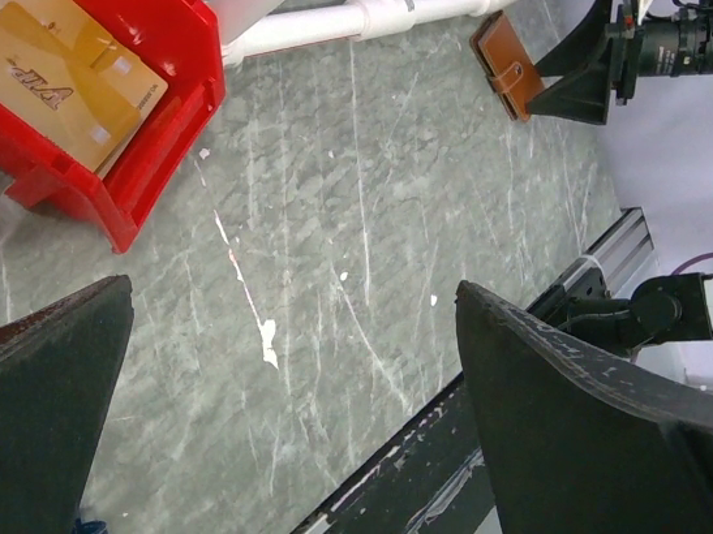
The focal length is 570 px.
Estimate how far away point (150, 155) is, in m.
0.299
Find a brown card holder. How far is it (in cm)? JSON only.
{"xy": [497, 46], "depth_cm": 58.6}
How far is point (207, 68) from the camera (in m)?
0.319
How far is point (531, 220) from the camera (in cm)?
61.7
